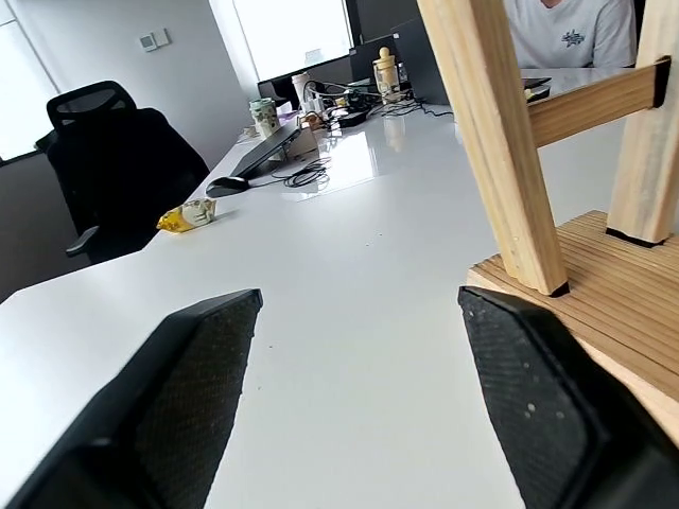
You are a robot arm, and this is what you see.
Find which of the seat board at (625, 286) and the stool leg at (491, 137) lies farther from the camera.
A) the stool leg B) the seat board
B
Ranking the spot at (663, 285) and the spot at (509, 343) by distance from the camera, which comes out farther?
A) the spot at (509, 343) B) the spot at (663, 285)
B
Please tell me the depth of the spot at (490, 376) as seen from the camera.
A) 1.8 cm B) 17.3 cm C) 3.9 cm D) 8.2 cm
D
hey which is further back, the spot at (653, 106) or the spot at (637, 178)
A) the spot at (653, 106) B) the spot at (637, 178)
B
Estimate how far from the lens the spot at (410, 461) is.
A) 5.7 cm B) 18.1 cm C) 3.2 cm D) 10.1 cm
B
the depth at the spot at (416, 367)?
A) 23.5 cm B) 48.2 cm
A
The stool leg at (491, 137) from the spot at (509, 343), distance?
A) 12.4 cm B) 22.5 cm C) 6.9 cm D) 3.8 cm
A
How long would a straight line from the spot at (653, 106) to the seat board at (625, 286) be?
A) 19.7 cm B) 37.2 cm C) 10.4 cm
C
